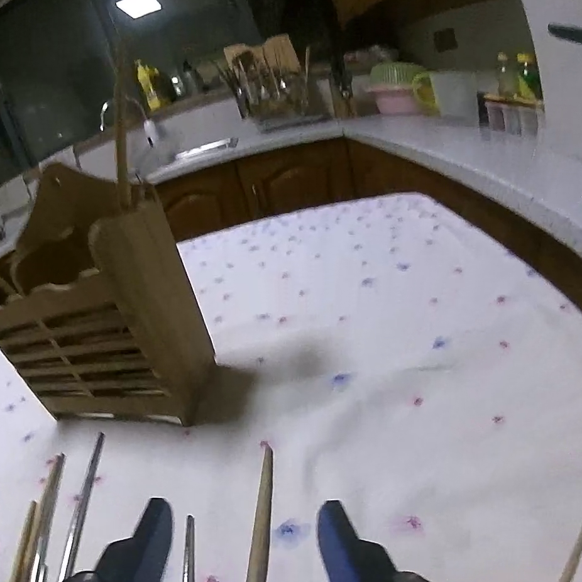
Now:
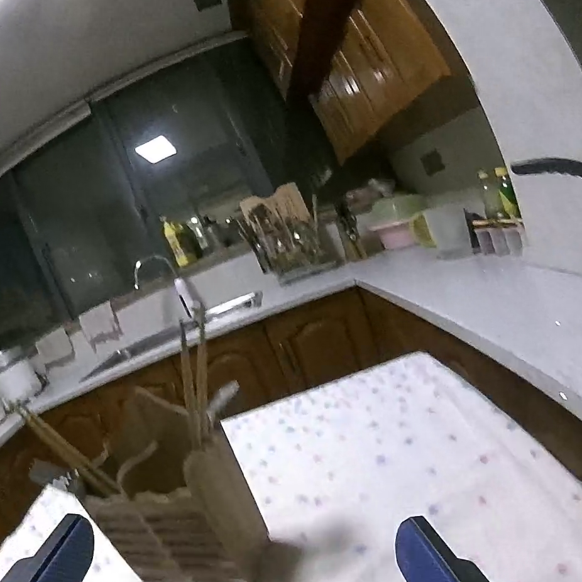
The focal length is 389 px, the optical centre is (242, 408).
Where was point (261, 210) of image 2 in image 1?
[246, 57]
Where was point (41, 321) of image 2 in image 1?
[1, 174]
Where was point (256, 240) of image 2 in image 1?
[238, 85]
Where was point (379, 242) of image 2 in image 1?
[374, 105]
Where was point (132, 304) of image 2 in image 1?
[96, 148]
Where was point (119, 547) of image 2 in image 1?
[24, 373]
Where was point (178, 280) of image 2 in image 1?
[148, 122]
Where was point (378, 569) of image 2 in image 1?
[364, 407]
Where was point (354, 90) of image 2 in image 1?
out of view
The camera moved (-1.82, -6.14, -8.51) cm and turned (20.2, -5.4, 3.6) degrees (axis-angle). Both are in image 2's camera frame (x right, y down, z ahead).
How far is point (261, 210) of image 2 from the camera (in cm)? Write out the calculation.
Same point in image 1: (246, 57)
Lens distortion: too large to triangulate
Estimated depth ≈ 147.3 cm
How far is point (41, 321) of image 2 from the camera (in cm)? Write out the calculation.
Same point in image 1: (1, 174)
Lens distortion: too large to triangulate
Estimated depth ≈ 207.5 cm
